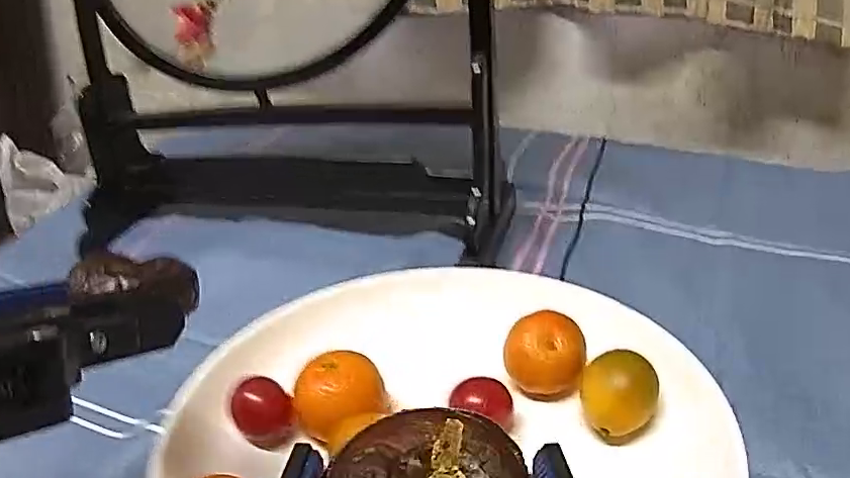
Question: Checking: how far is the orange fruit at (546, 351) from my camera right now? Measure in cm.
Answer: approx. 29.9 centimetres

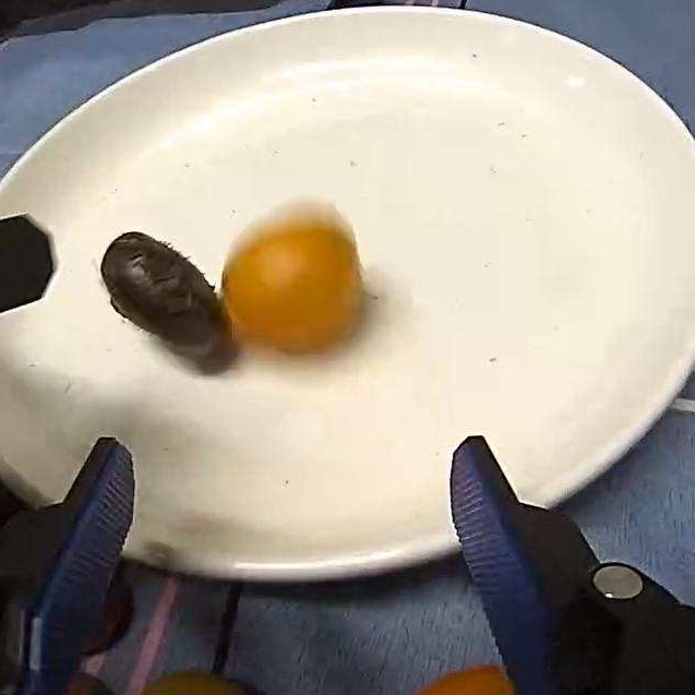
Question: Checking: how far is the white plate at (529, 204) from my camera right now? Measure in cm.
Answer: approx. 22.3 centimetres

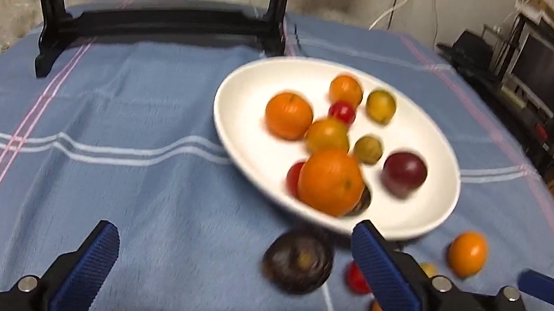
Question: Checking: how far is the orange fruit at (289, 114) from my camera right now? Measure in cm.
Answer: approx. 24.8 centimetres

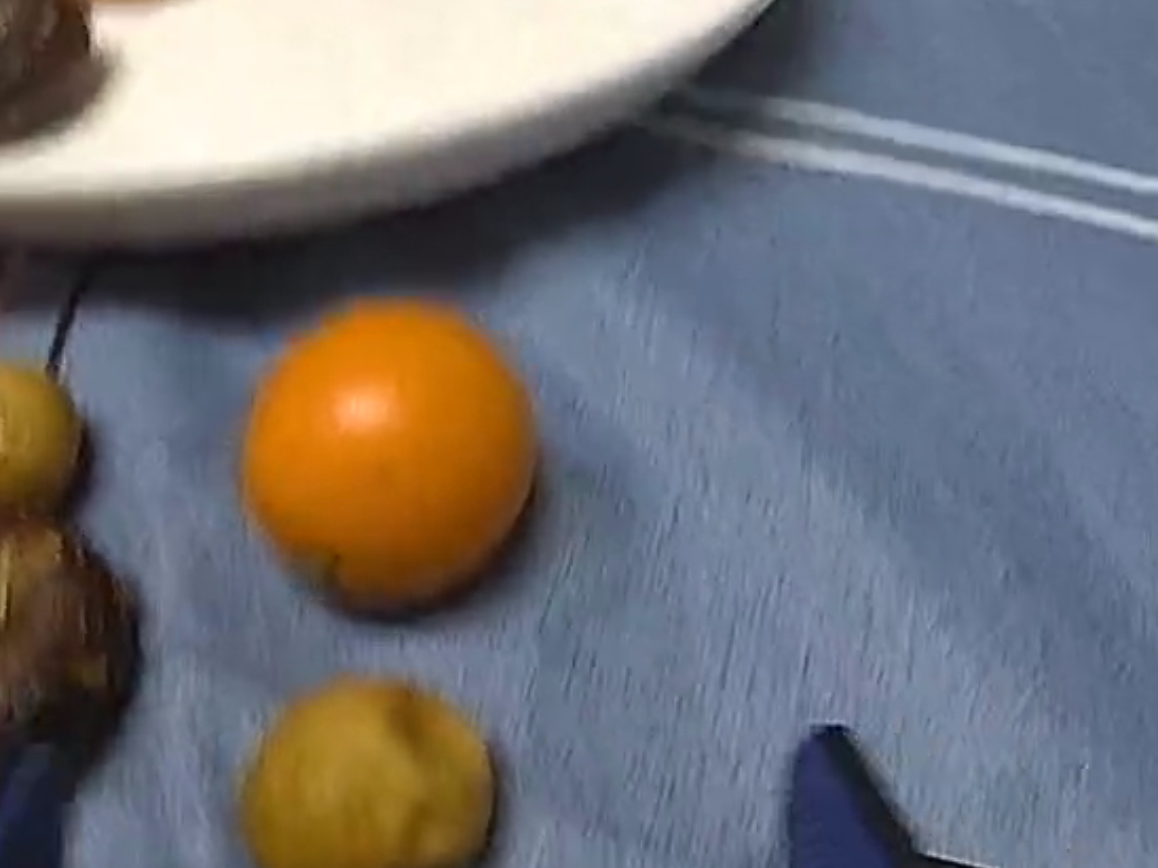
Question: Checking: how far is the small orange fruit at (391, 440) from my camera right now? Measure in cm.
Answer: approx. 15.9 centimetres

